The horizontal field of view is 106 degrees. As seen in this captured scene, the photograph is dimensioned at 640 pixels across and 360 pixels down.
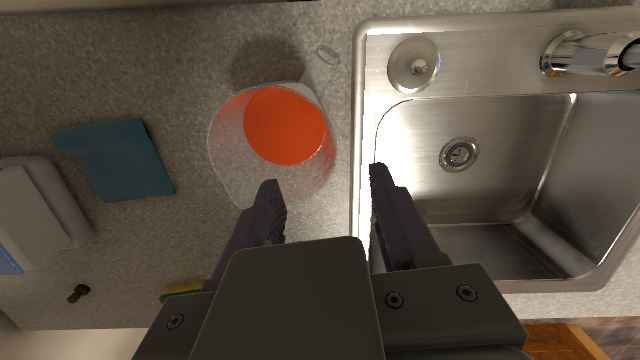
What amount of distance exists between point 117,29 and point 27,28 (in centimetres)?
11.2

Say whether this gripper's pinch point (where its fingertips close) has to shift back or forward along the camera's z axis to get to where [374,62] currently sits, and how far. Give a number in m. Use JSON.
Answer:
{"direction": "forward", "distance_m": 0.161}

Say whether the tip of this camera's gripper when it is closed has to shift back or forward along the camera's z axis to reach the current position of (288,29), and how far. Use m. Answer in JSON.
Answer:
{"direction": "forward", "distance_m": 0.146}

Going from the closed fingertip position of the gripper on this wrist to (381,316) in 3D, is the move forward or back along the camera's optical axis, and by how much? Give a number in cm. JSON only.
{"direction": "back", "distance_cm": 9.8}

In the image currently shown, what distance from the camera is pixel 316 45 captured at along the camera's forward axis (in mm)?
312

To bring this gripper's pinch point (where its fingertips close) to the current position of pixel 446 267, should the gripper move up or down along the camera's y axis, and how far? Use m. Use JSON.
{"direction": "down", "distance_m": 0.018}

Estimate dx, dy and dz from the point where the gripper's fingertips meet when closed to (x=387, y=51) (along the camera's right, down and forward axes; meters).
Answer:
(0.083, -0.171, 0.155)

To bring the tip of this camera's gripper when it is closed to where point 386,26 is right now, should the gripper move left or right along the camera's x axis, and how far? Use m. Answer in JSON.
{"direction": "right", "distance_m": 0.078}

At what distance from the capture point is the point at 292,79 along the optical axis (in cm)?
33.0

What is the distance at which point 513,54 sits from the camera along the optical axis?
0.314m

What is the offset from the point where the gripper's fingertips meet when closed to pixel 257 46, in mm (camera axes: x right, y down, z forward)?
(-84, -177, 154)

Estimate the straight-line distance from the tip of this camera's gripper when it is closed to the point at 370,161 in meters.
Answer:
0.239

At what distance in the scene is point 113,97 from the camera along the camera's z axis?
341mm

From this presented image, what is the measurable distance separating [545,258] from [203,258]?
741 mm

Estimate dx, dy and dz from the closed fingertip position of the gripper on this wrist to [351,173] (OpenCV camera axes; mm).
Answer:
(47, -16, 233)

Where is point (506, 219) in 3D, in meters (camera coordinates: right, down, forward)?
(0.492, 0.104, 0.644)

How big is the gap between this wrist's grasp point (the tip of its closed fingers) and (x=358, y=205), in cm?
27.1

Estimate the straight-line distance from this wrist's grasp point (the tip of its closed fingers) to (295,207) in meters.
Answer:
0.274

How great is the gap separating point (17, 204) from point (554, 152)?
98.2cm

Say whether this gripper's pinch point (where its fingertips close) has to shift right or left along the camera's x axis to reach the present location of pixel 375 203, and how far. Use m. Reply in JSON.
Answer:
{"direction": "right", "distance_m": 0.023}
